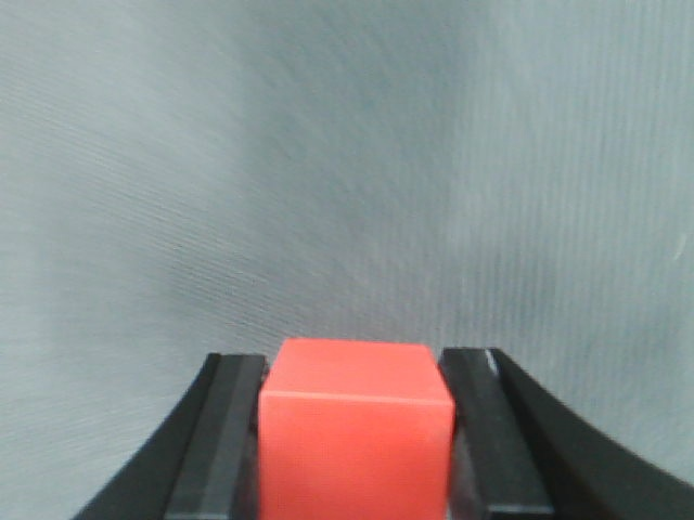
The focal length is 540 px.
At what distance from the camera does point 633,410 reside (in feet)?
0.457

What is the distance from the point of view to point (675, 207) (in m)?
0.134

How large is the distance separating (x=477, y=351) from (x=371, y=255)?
0.133 ft

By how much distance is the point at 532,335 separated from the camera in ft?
0.454

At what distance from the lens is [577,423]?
0.272 ft

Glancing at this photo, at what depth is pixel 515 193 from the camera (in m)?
0.135

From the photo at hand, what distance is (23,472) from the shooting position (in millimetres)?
146

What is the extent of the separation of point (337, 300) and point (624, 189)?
0.252ft

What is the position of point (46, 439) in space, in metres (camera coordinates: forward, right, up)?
(0.144, -0.081, -0.054)

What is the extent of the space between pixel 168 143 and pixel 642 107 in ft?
0.385

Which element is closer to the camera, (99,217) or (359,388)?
(359,388)

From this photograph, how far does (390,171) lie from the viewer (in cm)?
13.5

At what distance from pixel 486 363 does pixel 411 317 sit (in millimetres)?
39

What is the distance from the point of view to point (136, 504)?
0.068 m

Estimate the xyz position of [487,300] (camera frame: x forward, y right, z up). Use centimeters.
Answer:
(13.8, 3.6, -1.6)

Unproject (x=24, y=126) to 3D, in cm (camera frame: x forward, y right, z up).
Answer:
(13.6, -8.2, 2.9)

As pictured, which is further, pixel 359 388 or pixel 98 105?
pixel 98 105

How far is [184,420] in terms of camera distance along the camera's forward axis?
3.47 inches

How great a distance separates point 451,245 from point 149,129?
82 millimetres
